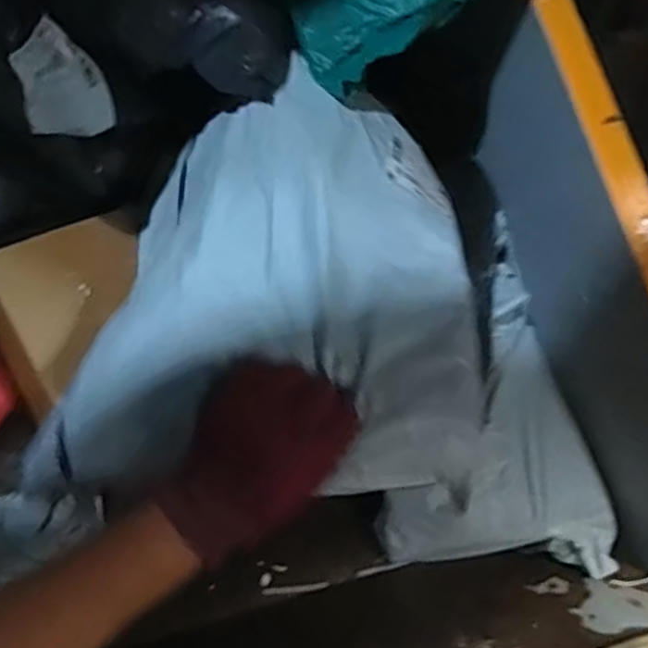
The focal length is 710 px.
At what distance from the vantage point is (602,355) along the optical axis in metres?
0.694

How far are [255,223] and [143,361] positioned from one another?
0.134 meters

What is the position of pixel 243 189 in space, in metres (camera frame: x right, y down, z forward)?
(-0.065, -0.107, 0.562)

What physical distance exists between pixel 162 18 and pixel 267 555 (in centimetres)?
52.9

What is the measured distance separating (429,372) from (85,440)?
0.832 feet

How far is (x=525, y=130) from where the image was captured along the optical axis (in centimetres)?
71.6

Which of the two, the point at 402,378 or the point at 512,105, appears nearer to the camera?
the point at 402,378

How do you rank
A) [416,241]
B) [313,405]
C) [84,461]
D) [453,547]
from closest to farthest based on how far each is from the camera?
[313,405] < [84,461] < [416,241] < [453,547]

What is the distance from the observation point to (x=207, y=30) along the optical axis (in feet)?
1.913

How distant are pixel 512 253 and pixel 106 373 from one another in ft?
1.512

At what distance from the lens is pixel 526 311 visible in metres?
0.753

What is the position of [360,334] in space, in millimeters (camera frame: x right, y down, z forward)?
(24, 7, 482)

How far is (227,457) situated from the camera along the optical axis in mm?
412

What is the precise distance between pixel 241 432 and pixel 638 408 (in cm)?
43.4

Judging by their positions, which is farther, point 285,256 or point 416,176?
point 416,176

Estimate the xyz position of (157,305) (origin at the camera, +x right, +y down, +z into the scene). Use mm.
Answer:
(-123, -13, 520)

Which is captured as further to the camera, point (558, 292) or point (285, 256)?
point (558, 292)

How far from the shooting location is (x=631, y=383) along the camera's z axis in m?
0.682

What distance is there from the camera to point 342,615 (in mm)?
673

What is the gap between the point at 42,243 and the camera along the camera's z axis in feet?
2.247

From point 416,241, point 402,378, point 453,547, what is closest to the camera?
point 402,378

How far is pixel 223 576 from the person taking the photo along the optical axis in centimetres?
72.9

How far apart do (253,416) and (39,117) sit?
0.341 metres
